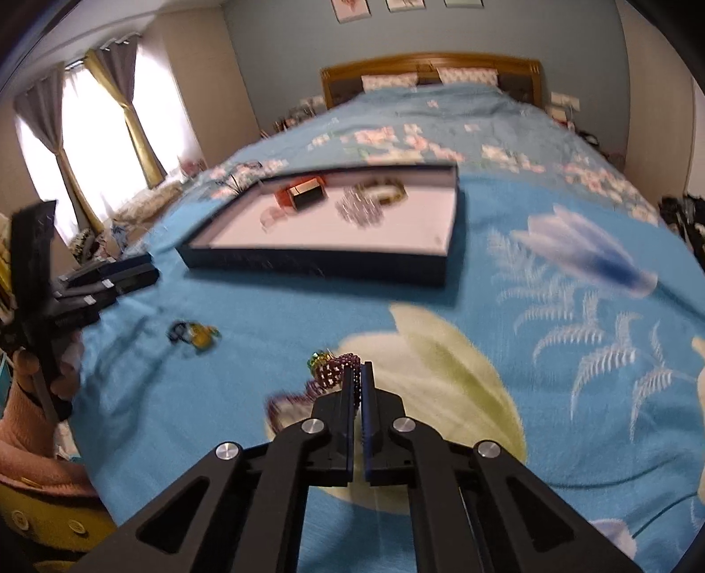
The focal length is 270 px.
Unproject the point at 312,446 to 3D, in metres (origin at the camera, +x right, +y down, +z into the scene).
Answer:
(-0.012, 0.046, 0.069)

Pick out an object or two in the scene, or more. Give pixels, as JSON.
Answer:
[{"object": "purple bead bracelet", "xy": [329, 376]}]

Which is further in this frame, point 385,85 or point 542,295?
point 385,85

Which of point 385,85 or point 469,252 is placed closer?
point 469,252

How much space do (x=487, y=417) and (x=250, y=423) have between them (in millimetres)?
133

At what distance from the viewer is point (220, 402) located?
0.153 metres

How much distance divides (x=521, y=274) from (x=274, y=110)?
3033 mm

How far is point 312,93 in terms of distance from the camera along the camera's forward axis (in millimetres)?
2118

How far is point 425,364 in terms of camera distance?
0.482ft

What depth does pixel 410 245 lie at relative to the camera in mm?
231

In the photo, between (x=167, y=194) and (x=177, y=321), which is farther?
(x=167, y=194)

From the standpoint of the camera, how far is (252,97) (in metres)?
2.318

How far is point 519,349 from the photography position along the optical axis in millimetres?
138

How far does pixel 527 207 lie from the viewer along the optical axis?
0.243m

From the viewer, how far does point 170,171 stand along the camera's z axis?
2.109 m

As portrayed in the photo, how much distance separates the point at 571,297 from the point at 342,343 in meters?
0.171

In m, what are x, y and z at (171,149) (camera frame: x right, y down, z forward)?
(-1.780, -1.393, 2.020)

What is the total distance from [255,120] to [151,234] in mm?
2777
